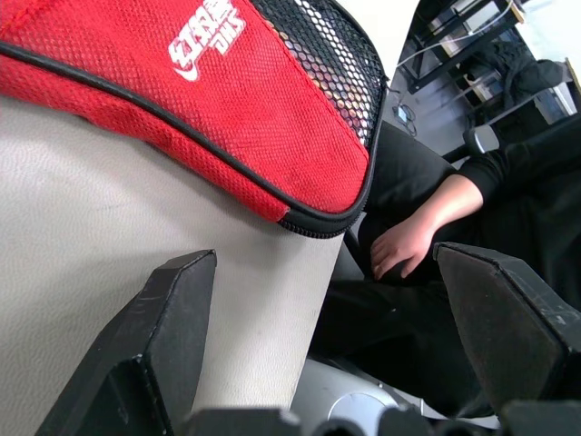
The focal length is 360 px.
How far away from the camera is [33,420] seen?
7.6 centimetres

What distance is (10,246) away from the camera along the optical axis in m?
0.081

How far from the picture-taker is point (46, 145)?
92mm

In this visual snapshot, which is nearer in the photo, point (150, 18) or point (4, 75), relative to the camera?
point (4, 75)

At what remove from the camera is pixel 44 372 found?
0.260 feet

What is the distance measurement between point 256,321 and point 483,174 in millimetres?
706

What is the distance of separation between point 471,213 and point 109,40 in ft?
2.422

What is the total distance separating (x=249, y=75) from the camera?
12.5cm

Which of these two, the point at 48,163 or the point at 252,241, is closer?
the point at 48,163

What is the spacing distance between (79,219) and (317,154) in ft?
0.267

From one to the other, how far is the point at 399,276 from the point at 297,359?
22.61 inches

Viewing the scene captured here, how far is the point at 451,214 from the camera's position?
0.674m

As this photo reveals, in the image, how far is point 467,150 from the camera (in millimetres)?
823

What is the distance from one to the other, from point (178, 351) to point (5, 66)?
75 millimetres

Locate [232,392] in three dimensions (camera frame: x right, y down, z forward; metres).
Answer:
(-0.017, 0.051, 0.105)

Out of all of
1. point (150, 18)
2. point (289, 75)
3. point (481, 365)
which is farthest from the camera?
point (289, 75)

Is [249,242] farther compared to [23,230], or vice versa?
[249,242]

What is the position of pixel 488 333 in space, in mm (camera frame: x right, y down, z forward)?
(44, 25, 79)

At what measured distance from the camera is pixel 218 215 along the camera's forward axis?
0.120 m

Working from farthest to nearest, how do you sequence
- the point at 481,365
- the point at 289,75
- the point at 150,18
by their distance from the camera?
1. the point at 289,75
2. the point at 150,18
3. the point at 481,365

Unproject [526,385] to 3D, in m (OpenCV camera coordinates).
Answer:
(0.044, 0.031, 0.067)

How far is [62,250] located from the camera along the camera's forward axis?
88 millimetres
